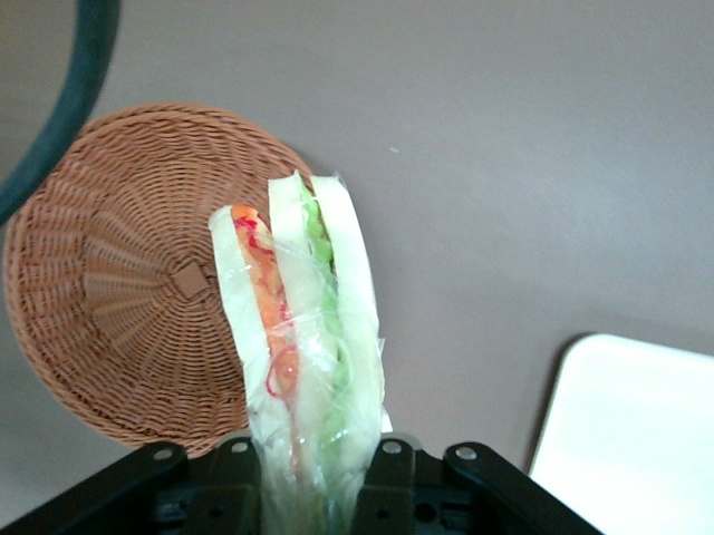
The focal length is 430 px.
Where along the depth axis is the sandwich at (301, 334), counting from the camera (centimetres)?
about 13.1 cm

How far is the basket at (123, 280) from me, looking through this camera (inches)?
about 15.6 in

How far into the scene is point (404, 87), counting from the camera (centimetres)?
about 37.6 cm

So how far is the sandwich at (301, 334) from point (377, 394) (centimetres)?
about 2.9 cm

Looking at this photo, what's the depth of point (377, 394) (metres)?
about 0.126 m

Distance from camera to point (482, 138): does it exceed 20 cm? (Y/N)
Y

